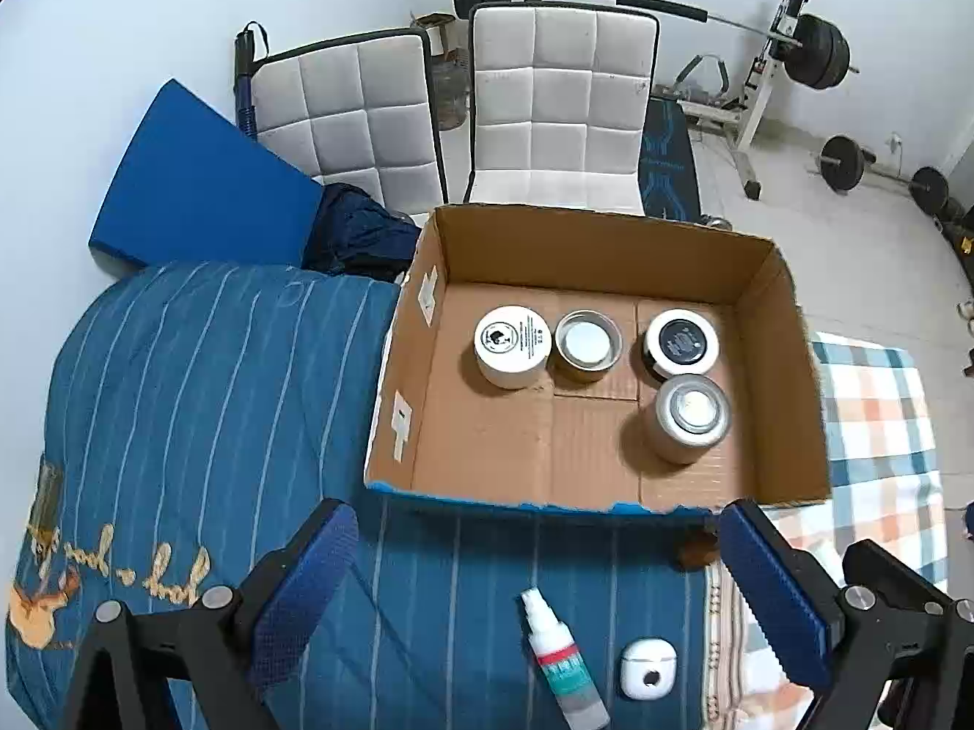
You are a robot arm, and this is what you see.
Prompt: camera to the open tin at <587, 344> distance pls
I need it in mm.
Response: 409 millimetres.

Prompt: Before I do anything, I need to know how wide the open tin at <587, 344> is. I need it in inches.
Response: 2.5 inches.

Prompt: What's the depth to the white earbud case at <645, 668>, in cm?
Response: 29.3 centimetres.

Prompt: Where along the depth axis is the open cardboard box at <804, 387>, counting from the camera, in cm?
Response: 32.3 centimetres.

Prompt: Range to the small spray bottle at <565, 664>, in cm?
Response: 28.9 centimetres.

